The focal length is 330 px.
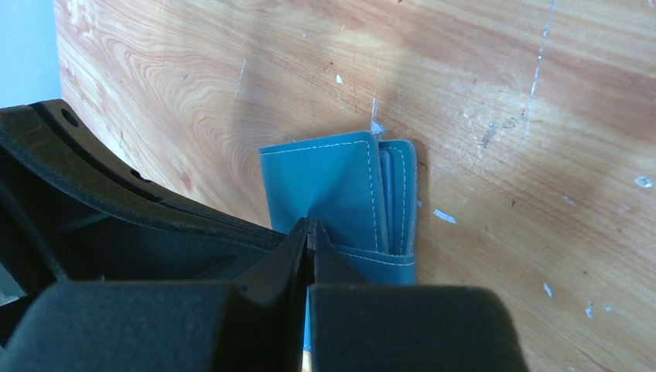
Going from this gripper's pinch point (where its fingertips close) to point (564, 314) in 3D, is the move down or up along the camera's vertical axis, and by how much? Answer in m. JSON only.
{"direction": "down", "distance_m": 0.020}

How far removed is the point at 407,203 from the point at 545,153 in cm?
4.7

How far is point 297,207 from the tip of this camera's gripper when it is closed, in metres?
0.013

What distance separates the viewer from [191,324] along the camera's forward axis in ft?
0.102

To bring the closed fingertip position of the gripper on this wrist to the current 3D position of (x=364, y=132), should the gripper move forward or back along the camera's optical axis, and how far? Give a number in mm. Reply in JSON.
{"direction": "back", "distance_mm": 25}

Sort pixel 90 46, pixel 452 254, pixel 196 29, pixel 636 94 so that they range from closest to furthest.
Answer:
pixel 636 94, pixel 452 254, pixel 196 29, pixel 90 46

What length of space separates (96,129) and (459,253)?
41.7 cm

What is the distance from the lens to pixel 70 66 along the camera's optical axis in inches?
15.98

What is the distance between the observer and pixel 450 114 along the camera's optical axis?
11.3 cm

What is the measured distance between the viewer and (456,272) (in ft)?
0.400

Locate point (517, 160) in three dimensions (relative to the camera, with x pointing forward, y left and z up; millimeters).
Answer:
(102, -59, 7)

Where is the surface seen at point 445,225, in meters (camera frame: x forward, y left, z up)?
(0.122, -0.044, -0.015)

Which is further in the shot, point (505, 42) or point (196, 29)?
point (196, 29)

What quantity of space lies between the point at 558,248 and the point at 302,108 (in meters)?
0.115

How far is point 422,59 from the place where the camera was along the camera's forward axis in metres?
0.116

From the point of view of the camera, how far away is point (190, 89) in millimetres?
224

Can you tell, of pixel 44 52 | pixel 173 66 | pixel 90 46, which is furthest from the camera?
pixel 44 52

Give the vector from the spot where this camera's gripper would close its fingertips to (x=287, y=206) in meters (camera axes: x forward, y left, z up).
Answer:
(0.011, 0.012, 0.009)

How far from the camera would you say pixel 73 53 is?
38.6cm

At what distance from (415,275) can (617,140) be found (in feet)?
0.243

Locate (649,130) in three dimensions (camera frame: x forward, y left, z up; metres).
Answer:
(0.082, -0.080, 0.013)

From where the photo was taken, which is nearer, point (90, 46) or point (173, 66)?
point (173, 66)

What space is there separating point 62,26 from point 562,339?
1.774ft

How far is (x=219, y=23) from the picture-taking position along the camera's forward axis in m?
0.190

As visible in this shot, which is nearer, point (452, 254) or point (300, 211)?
point (452, 254)

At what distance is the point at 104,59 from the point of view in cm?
32.1

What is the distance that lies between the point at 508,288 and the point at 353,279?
6.2 centimetres
